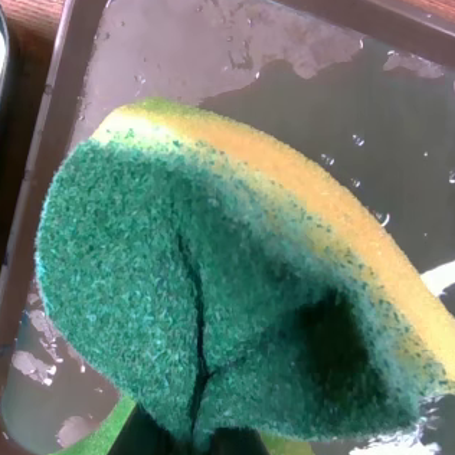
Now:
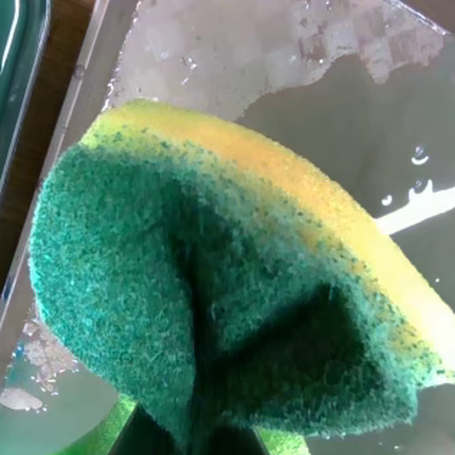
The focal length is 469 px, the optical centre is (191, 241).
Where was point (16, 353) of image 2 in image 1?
[22, 321]
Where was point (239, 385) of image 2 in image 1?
moved
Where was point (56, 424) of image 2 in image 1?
[59, 387]
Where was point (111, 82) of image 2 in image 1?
[80, 97]
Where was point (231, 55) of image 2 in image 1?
[173, 70]
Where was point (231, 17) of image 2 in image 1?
[169, 41]
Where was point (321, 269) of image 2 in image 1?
moved
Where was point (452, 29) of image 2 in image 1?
[369, 31]
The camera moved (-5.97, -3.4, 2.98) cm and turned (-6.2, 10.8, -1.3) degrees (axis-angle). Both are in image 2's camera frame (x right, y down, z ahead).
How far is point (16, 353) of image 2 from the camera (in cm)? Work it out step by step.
Match in image 1: (22, 321)
Lens distortion: small
With the camera's turn undone = (22, 321) rotated by (6.2, -10.8, 1.3) degrees = (-85, 269)
Disparity in x = -85 − 16 = -101 px
Pixels from centre = -85 − 191 = -276 px
Depth = (focal length × move right − pixels from centre × move ahead) / disparity = (469 × (-5.97) − (-276) × 2.98) / (-101) = (-2799.93 − (-822.48)) / (-101) = -1977.45 / (-101) = 19.6 cm
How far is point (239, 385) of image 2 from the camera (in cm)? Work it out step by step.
Match in image 1: it moved, so can't triangulate
Depth by eye ≈ 7.2 cm
